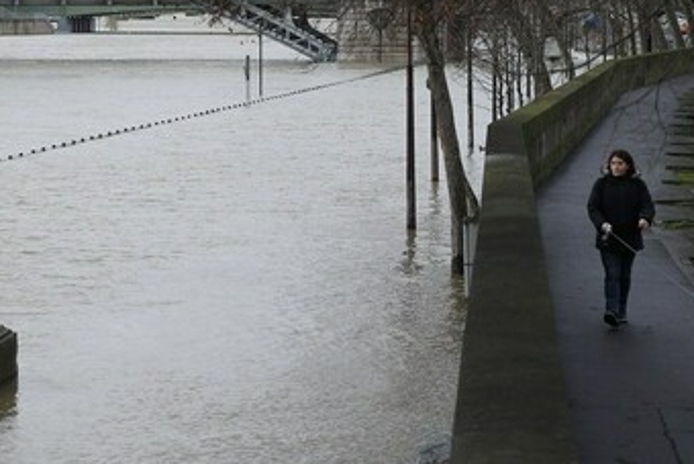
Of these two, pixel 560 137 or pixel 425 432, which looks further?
pixel 560 137

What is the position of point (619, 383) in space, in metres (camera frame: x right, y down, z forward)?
(1.83, 1.01, 14.28)

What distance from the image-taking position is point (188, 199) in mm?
44044

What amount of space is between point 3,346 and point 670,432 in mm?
9956

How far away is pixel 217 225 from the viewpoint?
3853 cm

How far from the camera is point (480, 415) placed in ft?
30.0

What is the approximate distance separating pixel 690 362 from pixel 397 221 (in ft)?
77.7

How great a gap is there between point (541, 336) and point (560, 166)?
72.9ft

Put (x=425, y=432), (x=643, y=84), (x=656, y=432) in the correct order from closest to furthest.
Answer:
1. (x=656, y=432)
2. (x=425, y=432)
3. (x=643, y=84)

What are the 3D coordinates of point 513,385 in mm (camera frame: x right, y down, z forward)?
(769, 708, 9822)

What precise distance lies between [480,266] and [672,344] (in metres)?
2.34

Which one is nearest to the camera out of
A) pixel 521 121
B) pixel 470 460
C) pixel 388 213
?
pixel 470 460

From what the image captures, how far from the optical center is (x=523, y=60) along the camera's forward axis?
181 ft

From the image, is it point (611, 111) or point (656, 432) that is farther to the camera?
point (611, 111)

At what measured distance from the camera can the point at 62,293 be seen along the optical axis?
95.7ft

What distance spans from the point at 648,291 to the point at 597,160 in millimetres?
15326

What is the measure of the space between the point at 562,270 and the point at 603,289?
4.06 ft

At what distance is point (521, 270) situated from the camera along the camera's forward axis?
1387cm

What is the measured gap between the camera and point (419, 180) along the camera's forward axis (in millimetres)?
47492

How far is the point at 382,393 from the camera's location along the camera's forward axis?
21.1 meters

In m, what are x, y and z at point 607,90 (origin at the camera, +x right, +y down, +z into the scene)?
(5.93, -3.21, 48.34)

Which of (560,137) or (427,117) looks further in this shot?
(427,117)

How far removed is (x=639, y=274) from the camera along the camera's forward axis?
2045 centimetres
